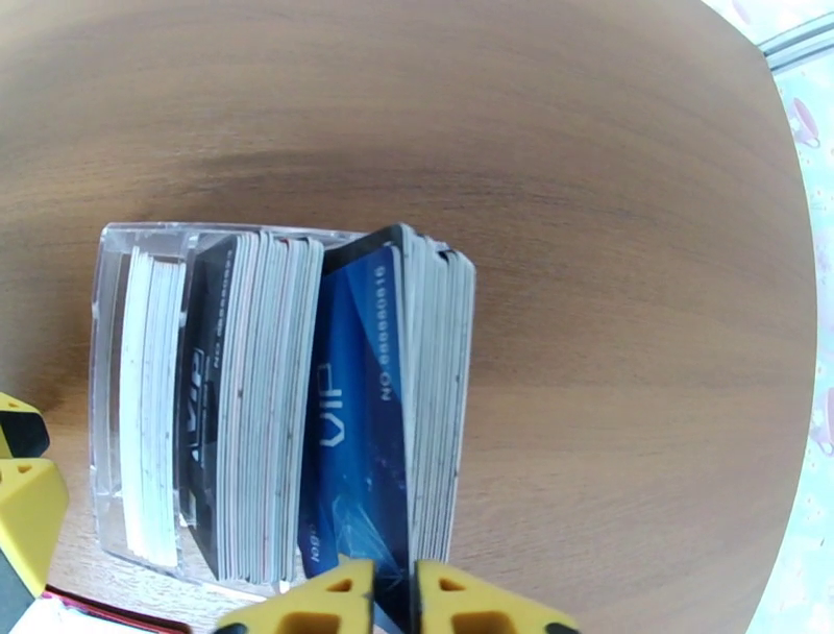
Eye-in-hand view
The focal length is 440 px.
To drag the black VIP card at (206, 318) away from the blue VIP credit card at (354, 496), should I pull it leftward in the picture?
yes
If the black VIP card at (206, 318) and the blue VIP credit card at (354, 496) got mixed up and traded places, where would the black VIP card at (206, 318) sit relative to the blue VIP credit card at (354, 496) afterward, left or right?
right
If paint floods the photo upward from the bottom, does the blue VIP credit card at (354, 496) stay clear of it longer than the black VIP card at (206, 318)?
no
